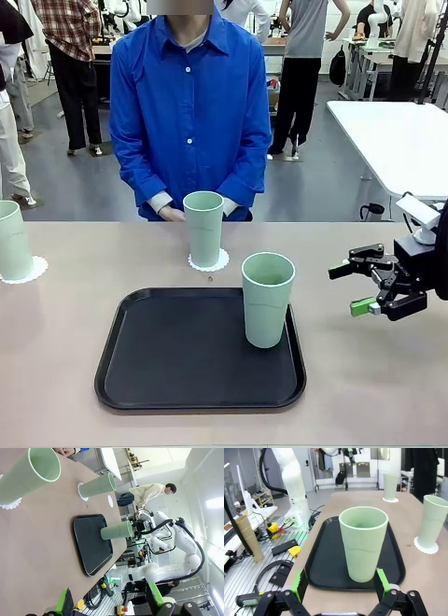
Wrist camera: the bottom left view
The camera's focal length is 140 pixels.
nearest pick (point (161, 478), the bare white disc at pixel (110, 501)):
bare white disc at pixel (110, 501)
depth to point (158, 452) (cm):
420
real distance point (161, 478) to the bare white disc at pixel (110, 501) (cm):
370
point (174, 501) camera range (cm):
442
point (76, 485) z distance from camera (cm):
60
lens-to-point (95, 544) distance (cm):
67
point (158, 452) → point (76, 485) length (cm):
476
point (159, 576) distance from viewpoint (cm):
93
